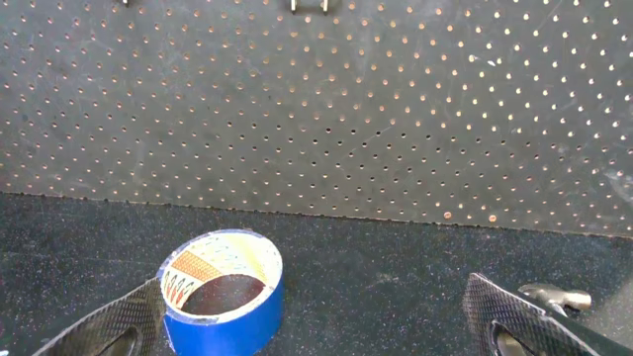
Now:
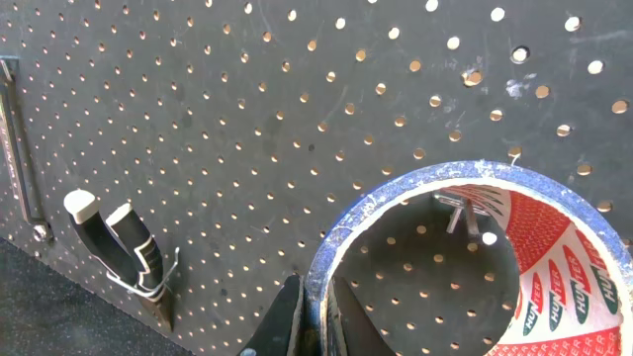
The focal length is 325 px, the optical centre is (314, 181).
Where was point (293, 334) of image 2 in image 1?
on the gripper
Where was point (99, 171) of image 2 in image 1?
out of view
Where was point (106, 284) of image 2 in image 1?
out of view
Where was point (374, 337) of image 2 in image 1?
on the gripper
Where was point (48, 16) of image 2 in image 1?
out of view
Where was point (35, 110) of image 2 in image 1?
out of view
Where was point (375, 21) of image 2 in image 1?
out of view
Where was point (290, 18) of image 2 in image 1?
out of view
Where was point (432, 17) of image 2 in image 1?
out of view
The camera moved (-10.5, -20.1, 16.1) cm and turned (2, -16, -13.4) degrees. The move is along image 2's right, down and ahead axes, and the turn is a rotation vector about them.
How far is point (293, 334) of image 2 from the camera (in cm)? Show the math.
Match in image 1: it moves with the camera, so can't triangulate
Depth by eye: about 6.8 cm
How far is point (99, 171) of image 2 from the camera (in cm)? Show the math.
Match in image 1: out of view, so can't triangulate
Depth by eye: about 27.1 cm
